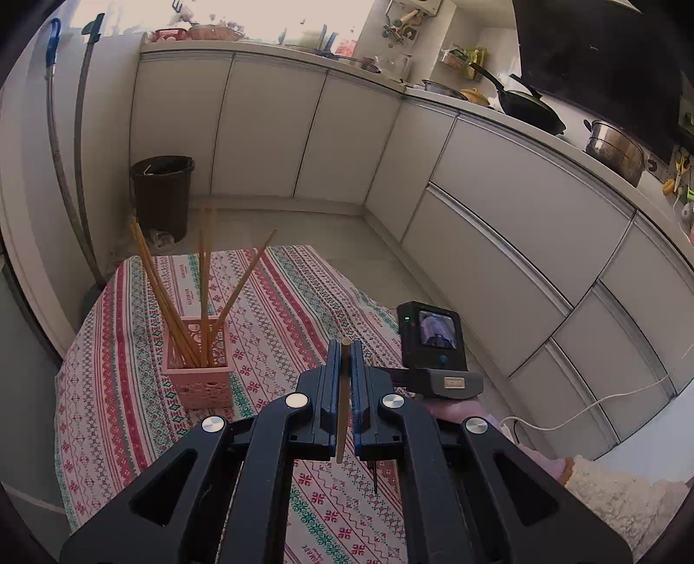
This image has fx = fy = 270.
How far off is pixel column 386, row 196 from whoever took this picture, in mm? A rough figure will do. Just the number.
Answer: 1251
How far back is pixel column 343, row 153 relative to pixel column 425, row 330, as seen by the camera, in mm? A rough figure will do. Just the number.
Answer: 875
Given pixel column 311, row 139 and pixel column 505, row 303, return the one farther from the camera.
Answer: pixel column 311, row 139
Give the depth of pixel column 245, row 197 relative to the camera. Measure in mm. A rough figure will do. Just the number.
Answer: 1133
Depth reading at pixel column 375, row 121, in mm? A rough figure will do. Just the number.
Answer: 1094
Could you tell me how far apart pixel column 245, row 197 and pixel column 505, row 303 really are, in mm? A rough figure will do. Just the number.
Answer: 1139
